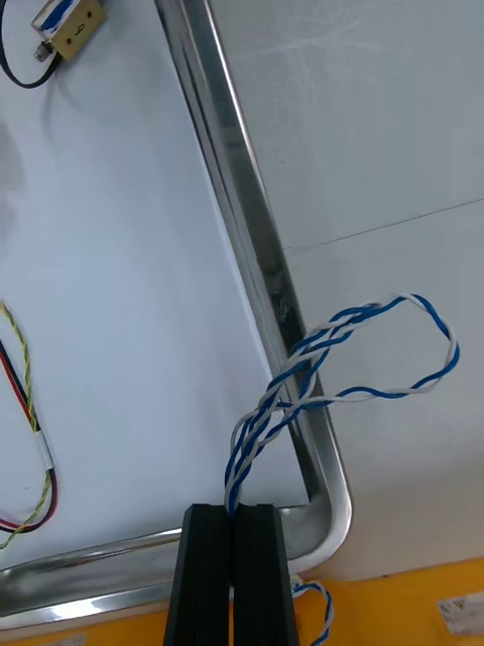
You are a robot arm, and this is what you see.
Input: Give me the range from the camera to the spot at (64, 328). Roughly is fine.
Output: Roughly 22 centimeters from the viewpoint.
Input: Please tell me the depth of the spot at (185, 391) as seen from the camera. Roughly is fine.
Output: Maybe 22 centimeters.
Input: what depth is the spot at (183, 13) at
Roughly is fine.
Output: Depth: 16 centimeters.
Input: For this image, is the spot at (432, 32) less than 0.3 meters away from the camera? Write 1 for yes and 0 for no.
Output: 1
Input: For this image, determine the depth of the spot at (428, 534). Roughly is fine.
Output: 23 centimeters, roughly.
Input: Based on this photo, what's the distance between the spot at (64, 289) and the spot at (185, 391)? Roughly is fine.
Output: About 9 centimeters apart.
